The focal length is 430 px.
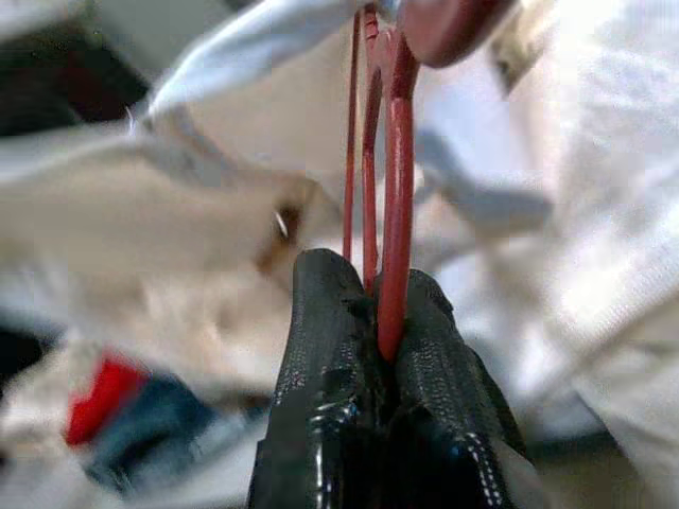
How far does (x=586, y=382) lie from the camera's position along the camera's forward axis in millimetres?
146

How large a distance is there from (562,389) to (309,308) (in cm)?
12.3

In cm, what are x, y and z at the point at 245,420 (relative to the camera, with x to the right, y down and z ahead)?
(-6.1, 11.4, 28.8)

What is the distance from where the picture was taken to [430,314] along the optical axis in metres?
0.069

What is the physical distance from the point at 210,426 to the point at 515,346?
0.232 meters

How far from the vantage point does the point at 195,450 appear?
302 millimetres

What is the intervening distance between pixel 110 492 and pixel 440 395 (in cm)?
37.8

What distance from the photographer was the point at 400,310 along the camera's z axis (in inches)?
2.59

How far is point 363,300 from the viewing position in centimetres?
7.2

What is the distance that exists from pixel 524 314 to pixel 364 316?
0.388ft

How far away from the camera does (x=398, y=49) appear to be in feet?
0.201

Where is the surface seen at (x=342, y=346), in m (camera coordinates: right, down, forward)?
(0.001, 0.014, 0.062)

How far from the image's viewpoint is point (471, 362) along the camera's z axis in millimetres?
64

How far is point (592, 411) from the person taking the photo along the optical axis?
148 mm

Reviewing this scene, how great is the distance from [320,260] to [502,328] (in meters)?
0.112

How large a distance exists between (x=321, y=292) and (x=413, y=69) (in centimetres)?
3.8

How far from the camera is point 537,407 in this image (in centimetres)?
15.5

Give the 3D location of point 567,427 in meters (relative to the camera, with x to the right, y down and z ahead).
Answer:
(0.081, 0.063, 0.152)
